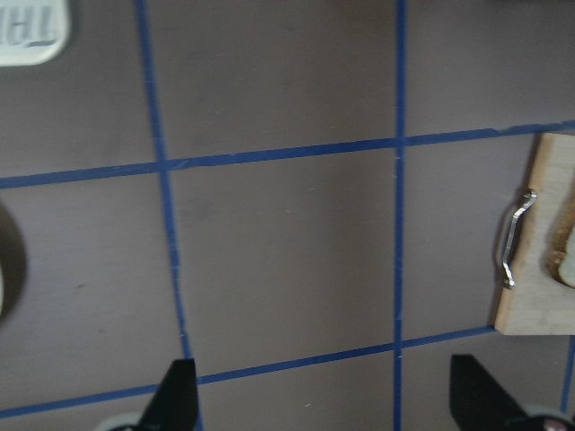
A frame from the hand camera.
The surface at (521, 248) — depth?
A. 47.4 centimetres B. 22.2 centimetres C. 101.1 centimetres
A

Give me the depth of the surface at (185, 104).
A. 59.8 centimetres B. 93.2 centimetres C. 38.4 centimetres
C

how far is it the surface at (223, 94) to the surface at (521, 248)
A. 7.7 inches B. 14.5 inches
B

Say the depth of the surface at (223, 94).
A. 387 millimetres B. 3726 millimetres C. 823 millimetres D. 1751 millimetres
A

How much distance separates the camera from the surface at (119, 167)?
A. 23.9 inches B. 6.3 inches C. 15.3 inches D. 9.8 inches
C

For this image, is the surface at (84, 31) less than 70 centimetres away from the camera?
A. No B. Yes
B

